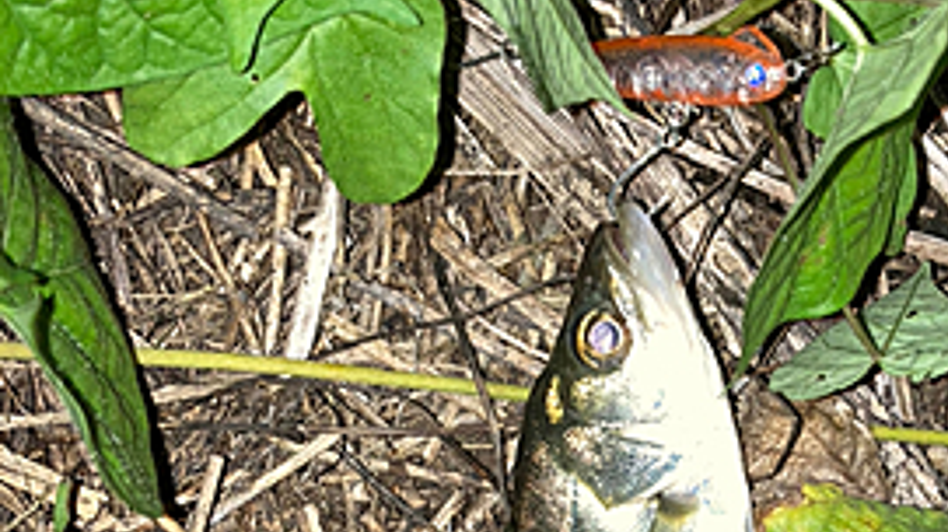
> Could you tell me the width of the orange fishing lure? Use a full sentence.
The real width of the orange fishing lure is roughly 1.5 cm.
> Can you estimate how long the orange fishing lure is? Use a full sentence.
The longest measurement of the orange fishing lure is around 4.0 cm.
